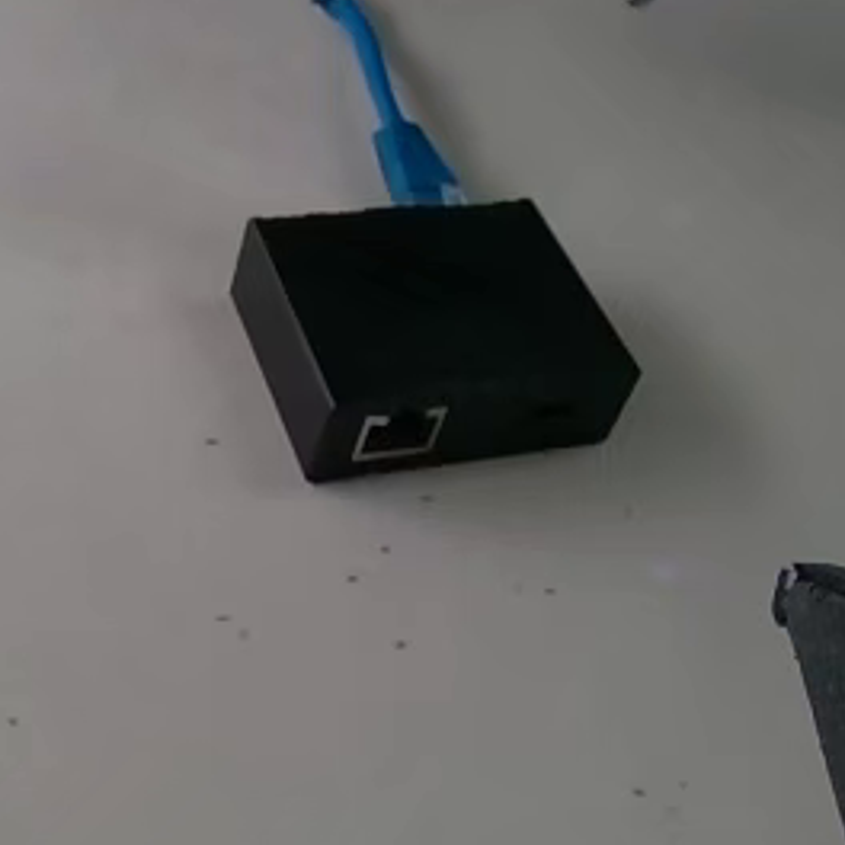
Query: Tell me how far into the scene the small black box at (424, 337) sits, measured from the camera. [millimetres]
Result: 206 millimetres
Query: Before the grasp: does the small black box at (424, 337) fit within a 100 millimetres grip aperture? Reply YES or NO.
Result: YES
